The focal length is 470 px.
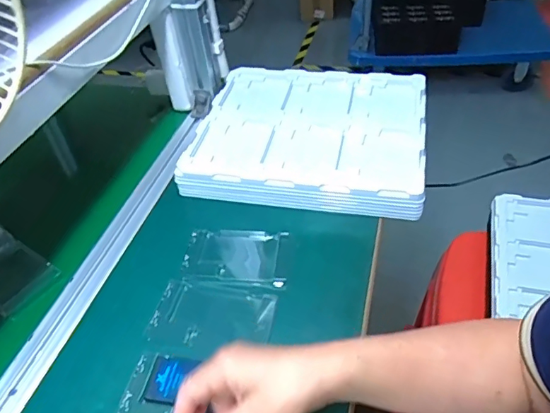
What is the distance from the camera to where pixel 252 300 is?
1.678 feet

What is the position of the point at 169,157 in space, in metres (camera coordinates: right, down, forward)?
(-0.151, -0.070, 0.671)

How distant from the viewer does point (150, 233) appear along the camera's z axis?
60.2cm

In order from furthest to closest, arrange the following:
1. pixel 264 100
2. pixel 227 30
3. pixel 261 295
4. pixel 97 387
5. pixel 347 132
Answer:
1. pixel 227 30
2. pixel 264 100
3. pixel 347 132
4. pixel 261 295
5. pixel 97 387

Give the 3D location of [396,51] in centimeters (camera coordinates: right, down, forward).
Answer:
(52.0, -66.2, 199.9)

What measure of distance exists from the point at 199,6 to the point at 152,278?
0.408 metres

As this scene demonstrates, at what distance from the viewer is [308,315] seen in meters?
0.502

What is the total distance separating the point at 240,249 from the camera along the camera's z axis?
55.5 cm

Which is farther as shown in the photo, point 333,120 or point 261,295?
point 333,120

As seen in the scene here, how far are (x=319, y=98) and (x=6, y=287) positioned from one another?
49.4 cm

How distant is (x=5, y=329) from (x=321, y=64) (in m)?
2.282

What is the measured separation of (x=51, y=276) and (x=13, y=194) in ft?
1.664

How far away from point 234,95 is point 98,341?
1.416 feet

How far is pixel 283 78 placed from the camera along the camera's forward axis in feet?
2.537

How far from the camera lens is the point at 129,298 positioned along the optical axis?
0.526m

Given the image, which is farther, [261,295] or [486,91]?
[486,91]

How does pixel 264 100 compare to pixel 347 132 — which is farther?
pixel 264 100

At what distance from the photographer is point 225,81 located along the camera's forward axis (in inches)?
31.31

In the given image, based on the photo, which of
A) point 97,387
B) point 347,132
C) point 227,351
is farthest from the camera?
point 347,132

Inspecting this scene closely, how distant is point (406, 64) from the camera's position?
80.31 inches

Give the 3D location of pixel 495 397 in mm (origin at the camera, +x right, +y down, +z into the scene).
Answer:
(180, 155, 381)

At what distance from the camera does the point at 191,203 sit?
63.3cm

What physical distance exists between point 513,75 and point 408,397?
1.909 metres
